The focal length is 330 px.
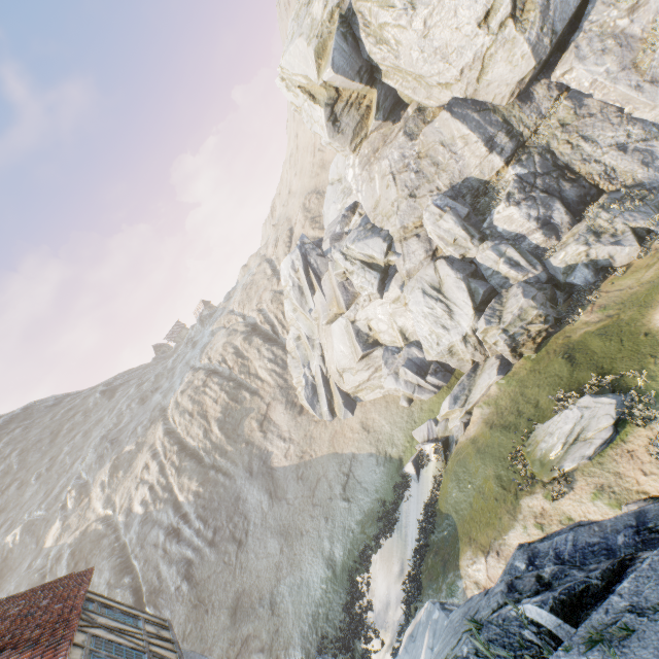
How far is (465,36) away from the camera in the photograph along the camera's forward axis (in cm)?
1673

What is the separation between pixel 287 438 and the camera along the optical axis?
30.9 meters

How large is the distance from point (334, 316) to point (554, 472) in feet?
65.0

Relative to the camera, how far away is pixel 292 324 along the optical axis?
3638cm

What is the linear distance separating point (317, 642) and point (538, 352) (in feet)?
62.7

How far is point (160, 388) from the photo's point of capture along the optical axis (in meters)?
61.8

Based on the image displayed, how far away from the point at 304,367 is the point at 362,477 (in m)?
13.0

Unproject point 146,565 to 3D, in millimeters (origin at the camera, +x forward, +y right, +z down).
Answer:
(29297, -16251, 21011)

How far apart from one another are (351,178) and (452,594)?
2728 cm

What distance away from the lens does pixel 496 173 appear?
18.5m

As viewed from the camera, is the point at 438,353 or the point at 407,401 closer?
the point at 438,353

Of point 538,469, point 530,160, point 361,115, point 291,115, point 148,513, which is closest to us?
point 538,469

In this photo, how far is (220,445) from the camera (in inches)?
1390

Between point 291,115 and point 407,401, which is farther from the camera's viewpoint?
point 291,115

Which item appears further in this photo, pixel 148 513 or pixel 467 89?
pixel 148 513

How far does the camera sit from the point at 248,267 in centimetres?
7094

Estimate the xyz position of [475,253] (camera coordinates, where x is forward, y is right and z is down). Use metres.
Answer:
(19.30, 8.53, -4.43)

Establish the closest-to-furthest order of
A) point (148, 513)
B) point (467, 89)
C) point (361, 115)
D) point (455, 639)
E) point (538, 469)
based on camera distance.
point (455, 639) < point (538, 469) < point (467, 89) < point (361, 115) < point (148, 513)

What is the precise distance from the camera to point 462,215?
1919 centimetres

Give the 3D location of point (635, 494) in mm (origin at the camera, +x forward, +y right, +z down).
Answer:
(9086, 8447, 4557)

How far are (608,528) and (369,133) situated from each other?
86.9 feet

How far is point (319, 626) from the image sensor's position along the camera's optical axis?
18250 mm

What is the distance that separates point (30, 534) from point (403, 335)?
6044 cm
